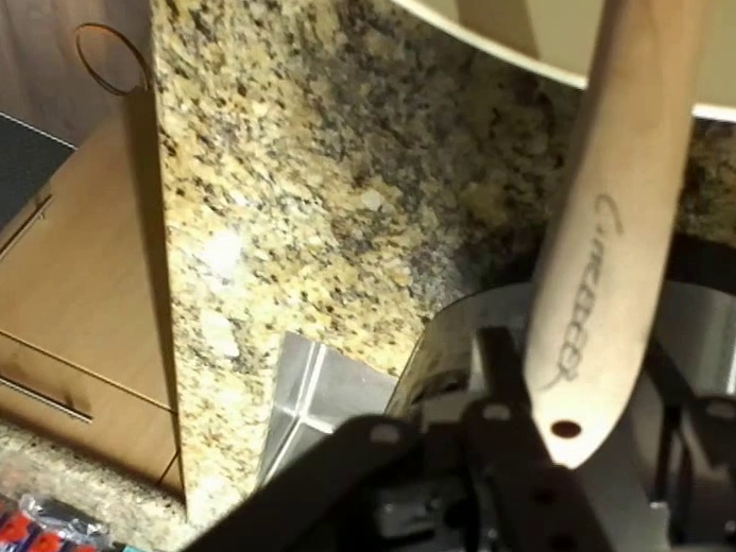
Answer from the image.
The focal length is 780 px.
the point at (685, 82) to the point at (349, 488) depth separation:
3.3 cm
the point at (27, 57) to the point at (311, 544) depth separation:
183.7 cm
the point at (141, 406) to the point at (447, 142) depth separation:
92.8 cm
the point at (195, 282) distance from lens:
58.4 cm
